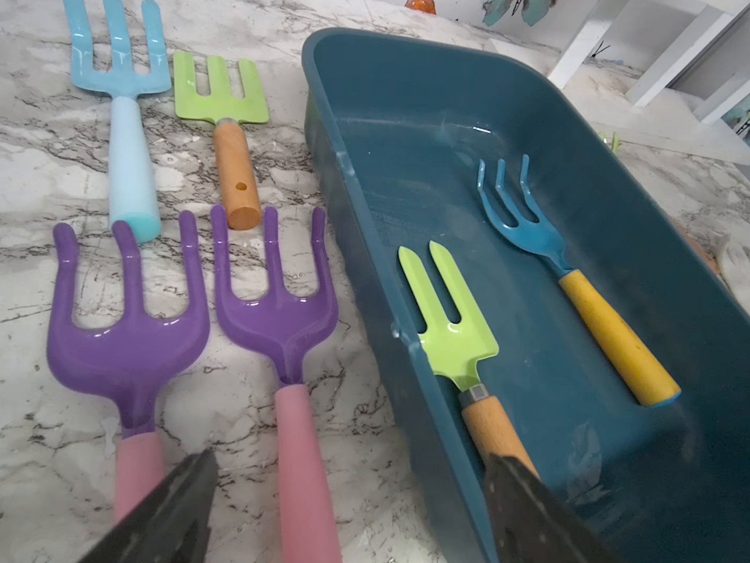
### How far must the fingertips go to be at the wooden handle @ [496, 430]?
12.5 centimetres.

### Tell me whether the jaws would still fall short of the yellow handle @ [617, 335] once pushed 10 centimetres along their axis. True or false?
True.

### Please say if the yellow handle @ [617, 335] is on the left or right of the tool.
Right.

